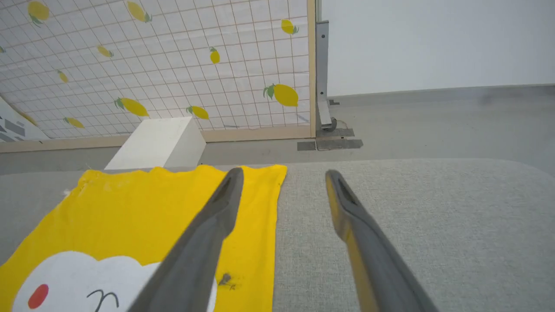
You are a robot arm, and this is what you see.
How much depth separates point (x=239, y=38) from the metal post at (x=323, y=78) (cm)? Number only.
23.4

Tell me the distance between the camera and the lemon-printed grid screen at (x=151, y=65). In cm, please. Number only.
68.8

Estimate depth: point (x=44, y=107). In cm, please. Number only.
83.9

